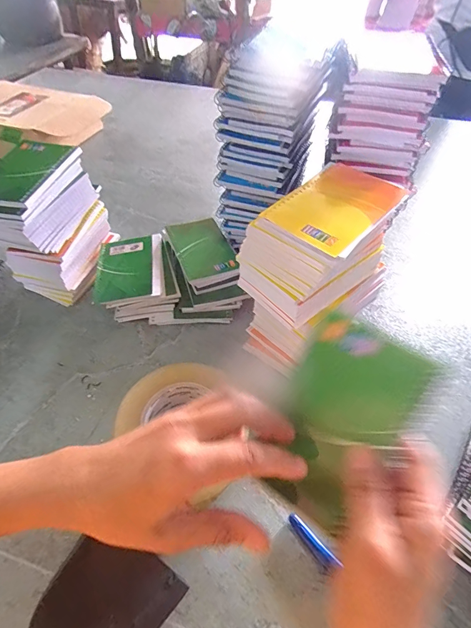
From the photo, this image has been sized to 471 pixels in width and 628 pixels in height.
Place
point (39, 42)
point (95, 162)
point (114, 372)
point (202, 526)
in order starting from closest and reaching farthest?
point (202, 526), point (114, 372), point (95, 162), point (39, 42)

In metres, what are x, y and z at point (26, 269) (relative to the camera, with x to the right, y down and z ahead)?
(-0.290, -0.061, 0.507)

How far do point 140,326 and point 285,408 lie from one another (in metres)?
0.307

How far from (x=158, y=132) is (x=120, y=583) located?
105.7 centimetres

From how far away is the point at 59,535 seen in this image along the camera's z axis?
0.339 meters

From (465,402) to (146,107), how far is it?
3.657 feet

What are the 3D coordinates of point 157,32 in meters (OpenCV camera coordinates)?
(-0.451, -1.618, 2.098)

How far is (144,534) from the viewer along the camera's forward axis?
0.644 ft

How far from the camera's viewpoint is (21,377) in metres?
0.450

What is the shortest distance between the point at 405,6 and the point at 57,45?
6.340 feet

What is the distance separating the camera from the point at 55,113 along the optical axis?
82.7 cm

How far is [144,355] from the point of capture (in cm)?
46.8

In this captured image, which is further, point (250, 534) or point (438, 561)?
point (438, 561)

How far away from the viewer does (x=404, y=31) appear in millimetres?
1892

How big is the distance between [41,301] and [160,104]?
2.768 feet

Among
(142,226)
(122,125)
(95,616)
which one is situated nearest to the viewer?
(95,616)

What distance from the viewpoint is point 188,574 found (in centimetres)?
32.0

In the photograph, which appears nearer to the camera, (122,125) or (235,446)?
(235,446)

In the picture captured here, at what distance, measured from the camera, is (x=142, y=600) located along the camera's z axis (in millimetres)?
284

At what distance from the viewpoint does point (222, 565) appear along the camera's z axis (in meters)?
0.324

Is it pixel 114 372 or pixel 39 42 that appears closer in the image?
pixel 114 372

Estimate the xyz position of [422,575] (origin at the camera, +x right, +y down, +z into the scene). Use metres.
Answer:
(0.092, 0.129, 0.179)

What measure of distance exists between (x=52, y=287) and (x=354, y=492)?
46.6cm
